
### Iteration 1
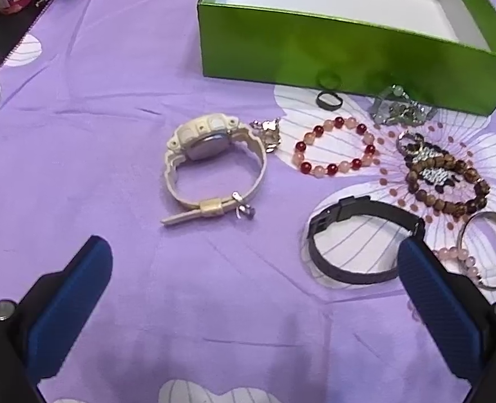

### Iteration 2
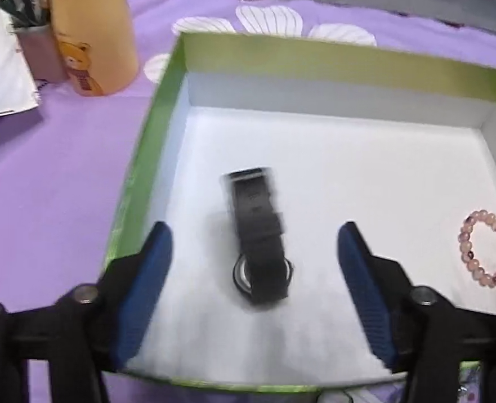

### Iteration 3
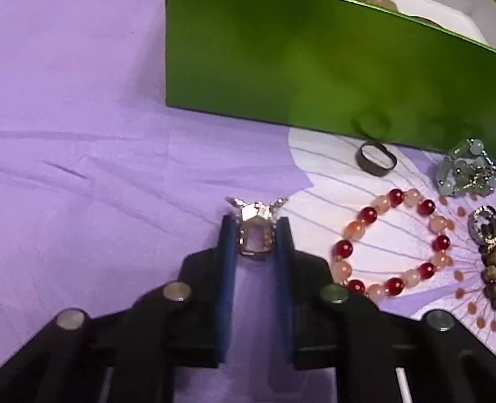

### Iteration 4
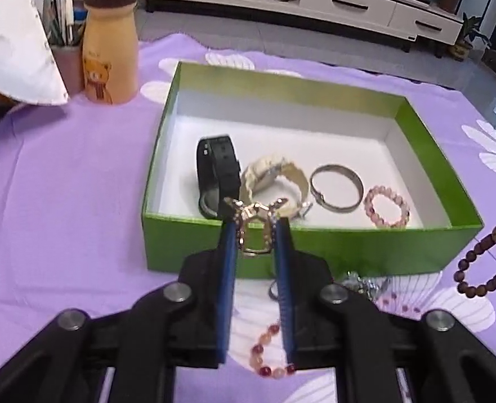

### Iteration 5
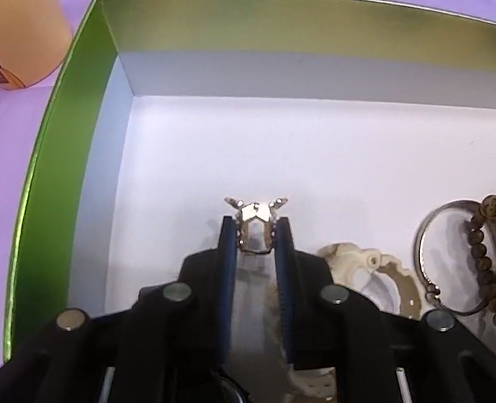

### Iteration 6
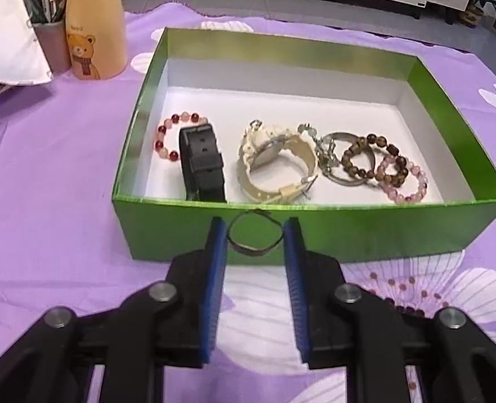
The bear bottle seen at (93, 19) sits 11.6 inches from the camera.
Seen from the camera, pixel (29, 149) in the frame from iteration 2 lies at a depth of 9.5 inches.
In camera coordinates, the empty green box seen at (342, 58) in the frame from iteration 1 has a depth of 9.3 inches.
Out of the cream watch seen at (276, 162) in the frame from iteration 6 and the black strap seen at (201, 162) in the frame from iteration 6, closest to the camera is the black strap.
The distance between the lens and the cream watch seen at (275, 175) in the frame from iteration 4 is 13.0 inches.
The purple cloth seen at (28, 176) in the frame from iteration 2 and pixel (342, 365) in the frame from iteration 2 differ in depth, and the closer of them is pixel (342, 365) in the frame from iteration 2.
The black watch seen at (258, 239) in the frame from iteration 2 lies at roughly 6.2 inches from the camera.
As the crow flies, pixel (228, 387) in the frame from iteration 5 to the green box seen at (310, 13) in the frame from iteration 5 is 6.3 inches.
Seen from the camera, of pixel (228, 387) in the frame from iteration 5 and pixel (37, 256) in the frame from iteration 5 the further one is pixel (228, 387) in the frame from iteration 5.
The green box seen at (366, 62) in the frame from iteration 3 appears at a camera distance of 4.8 inches.
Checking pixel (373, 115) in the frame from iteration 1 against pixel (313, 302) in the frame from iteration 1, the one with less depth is pixel (313, 302) in the frame from iteration 1.
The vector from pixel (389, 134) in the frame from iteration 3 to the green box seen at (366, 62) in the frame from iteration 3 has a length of 2.1 inches.
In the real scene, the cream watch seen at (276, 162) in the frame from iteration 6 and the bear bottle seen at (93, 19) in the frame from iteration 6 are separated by 9.4 inches, point to point.
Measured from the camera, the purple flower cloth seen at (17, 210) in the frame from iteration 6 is 9.4 inches away.
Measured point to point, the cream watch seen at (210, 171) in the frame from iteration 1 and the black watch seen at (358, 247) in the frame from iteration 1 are 4.4 inches apart.
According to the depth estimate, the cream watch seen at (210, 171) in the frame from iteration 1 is 9.3 inches from the camera.
